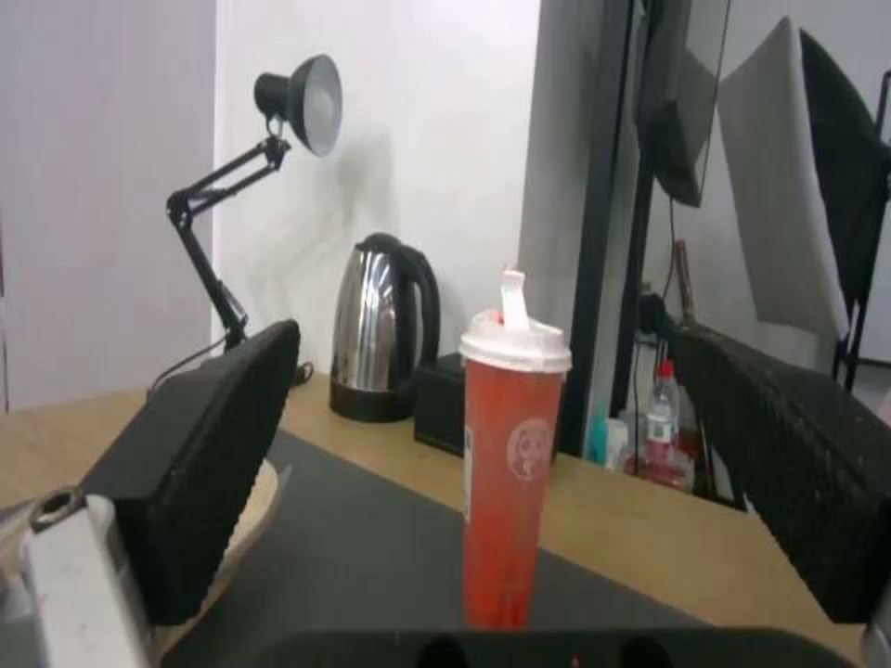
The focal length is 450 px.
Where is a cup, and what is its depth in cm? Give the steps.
Pixel: (509, 472)
Opposite edges: (464, 449), (552, 449)
Apparent span = 552 - 464 = 88 px
Physical span ~ 6.8 cm
Distance from the camera = focal length * physical span / apparent span = 450 * 6.8 / 88 = 34.8 cm
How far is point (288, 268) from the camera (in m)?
1.062
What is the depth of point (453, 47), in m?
0.769
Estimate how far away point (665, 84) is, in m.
0.531
